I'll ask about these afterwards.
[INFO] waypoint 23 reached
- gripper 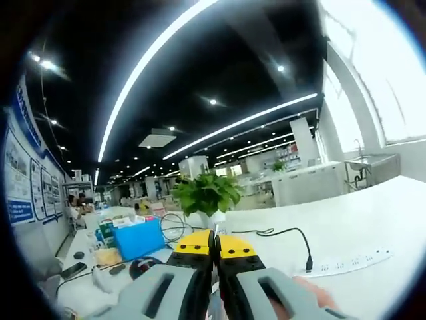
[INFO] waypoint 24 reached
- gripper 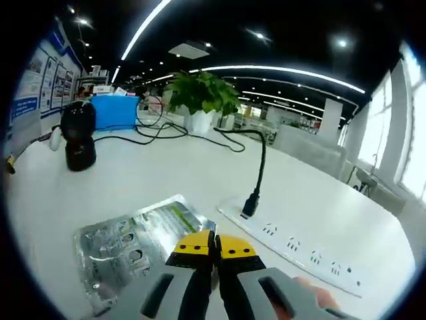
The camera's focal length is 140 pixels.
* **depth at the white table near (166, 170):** 0.9 ft.
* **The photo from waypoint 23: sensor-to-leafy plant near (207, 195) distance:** 2.2 ft.
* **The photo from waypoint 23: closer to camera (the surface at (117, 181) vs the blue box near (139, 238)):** The blue box near (139, 238).
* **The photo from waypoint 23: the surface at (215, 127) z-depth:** 13.9 ft.
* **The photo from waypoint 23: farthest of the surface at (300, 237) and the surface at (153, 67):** The surface at (153, 67).
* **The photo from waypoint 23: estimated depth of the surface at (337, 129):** 9.2 ft.
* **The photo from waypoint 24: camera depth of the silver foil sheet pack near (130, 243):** 0.3 ft.
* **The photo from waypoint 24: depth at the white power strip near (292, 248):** 0.5 ft.
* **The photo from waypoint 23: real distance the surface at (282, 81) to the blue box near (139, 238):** 11.3 ft.
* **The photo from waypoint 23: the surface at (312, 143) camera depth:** 14.2 ft.
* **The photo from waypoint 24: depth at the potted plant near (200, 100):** 1.8 ft.
